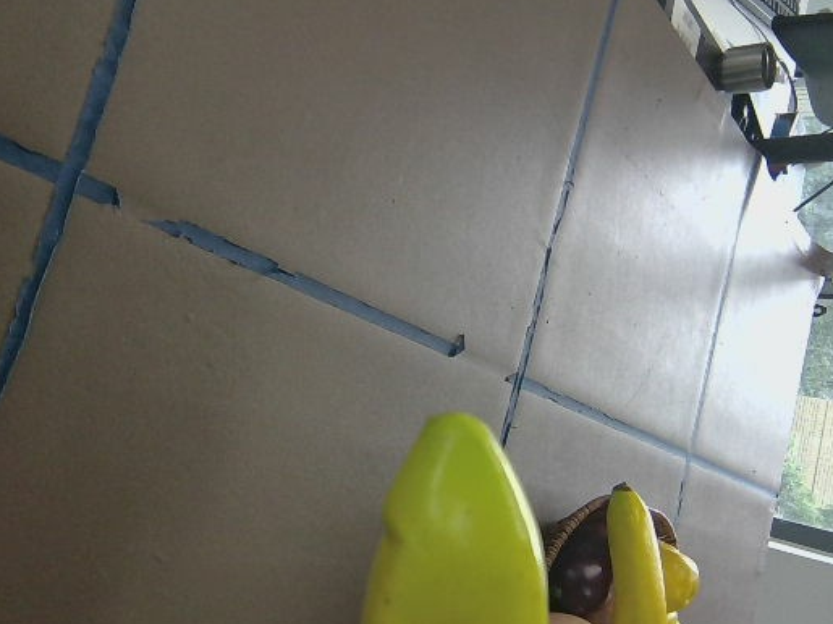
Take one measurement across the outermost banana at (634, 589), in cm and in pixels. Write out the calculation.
Real span: about 4.0 cm
Endpoints: (615, 590), (664, 589)
Span in the image = sqrt((664 - 615)^2 + (590 - 589)^2) = 49 px
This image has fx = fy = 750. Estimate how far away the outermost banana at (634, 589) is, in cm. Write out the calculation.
Depth = focal length * real span / span in the image = 750 * 4.0 / 49 = 61.2 cm
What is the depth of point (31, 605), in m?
0.345
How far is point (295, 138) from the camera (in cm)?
42.8
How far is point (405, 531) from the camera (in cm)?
24.2
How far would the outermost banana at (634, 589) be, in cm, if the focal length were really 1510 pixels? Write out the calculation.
Depth = focal length * real span / span in the image = 1510 * 4.0 / 49 = 123.3 cm
